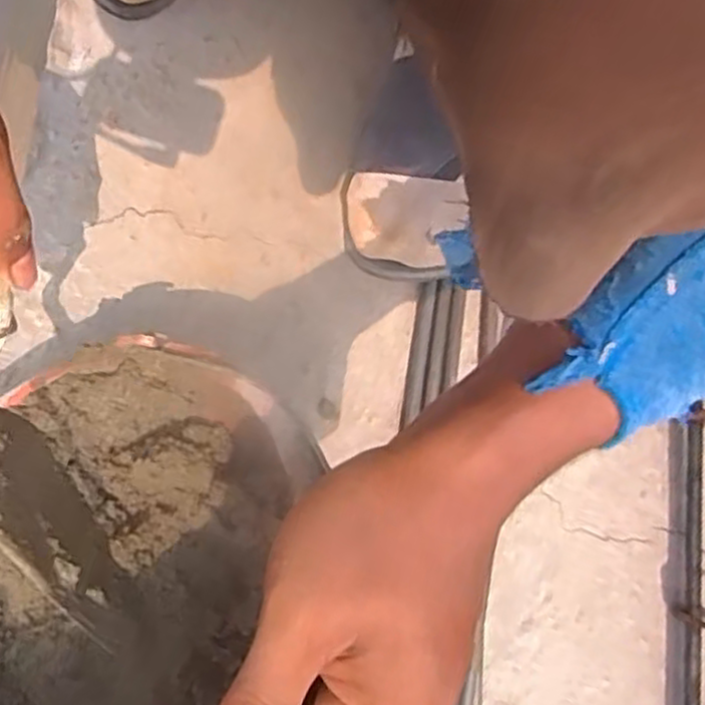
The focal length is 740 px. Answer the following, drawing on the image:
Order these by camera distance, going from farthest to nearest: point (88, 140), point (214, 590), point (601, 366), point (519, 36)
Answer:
1. point (88, 140)
2. point (214, 590)
3. point (601, 366)
4. point (519, 36)

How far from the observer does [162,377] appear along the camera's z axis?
39.4cm

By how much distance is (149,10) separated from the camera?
0.546 m

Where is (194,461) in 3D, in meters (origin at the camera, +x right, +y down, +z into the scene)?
(-0.081, 0.055, 0.369)

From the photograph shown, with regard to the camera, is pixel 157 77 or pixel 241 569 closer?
pixel 241 569

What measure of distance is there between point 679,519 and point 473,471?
35.7 centimetres

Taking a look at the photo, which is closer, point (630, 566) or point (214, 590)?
point (214, 590)

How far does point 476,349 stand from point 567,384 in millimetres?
281

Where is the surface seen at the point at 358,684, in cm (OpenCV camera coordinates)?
(0.0, 10.4, 24.3)

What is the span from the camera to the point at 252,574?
389 mm

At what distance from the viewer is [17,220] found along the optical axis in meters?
0.278

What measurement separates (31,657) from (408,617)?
0.218m

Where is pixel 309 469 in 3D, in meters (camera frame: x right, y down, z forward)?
(-0.021, 0.049, 0.320)

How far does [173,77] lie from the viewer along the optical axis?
54.2 cm

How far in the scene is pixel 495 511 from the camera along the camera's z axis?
0.887 feet

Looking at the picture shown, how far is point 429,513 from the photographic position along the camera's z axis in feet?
0.831

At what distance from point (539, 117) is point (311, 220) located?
1.277ft

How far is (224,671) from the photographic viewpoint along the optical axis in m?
0.378

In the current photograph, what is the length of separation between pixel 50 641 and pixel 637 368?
28.9 centimetres

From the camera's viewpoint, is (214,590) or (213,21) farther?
(213,21)

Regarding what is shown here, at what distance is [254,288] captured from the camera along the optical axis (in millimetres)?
532

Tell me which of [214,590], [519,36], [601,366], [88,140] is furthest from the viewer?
[88,140]

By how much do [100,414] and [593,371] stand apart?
0.245m
